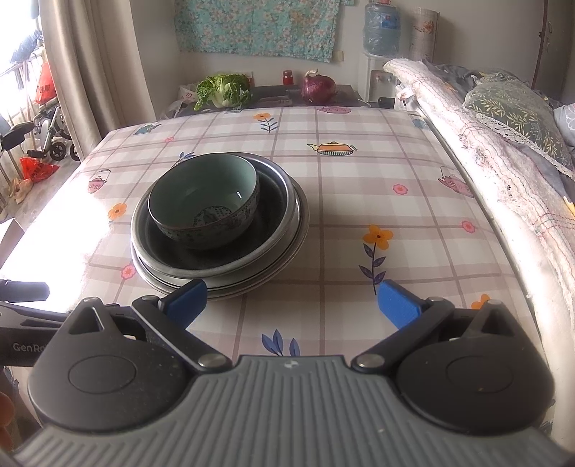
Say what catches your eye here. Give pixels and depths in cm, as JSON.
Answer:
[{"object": "red onion", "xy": [318, 86], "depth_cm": 64.9}, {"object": "blanket-covered sofa", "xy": [485, 137], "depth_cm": 35.6}, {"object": "pale green patterned bowl", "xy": [205, 205], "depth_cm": 29.5}, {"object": "table", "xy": [413, 223], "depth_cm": 30.0}, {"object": "cabbage", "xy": [223, 90], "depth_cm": 67.0}, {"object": "metal bowl", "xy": [273, 216], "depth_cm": 26.0}]

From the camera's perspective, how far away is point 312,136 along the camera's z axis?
46.0cm

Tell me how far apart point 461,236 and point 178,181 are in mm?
340

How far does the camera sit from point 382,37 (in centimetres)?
147.4

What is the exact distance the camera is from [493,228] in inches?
11.88

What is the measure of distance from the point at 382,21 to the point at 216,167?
1.815 m

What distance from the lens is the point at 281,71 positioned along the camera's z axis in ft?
6.295

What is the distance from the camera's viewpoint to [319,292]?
0.244 m

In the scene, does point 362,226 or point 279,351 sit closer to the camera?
point 279,351

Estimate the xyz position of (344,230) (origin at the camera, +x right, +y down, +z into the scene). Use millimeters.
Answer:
(60, 14, 299)

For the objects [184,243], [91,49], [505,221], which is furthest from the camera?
[91,49]

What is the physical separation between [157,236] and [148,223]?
0.054 ft

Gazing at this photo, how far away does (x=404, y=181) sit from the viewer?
35.7cm

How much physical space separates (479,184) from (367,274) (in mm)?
264

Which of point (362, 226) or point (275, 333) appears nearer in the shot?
point (275, 333)

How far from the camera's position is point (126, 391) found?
0.127ft

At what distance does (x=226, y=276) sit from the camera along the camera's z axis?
21.1 cm

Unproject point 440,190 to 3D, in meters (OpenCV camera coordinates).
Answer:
(0.213, -0.040, 0.342)
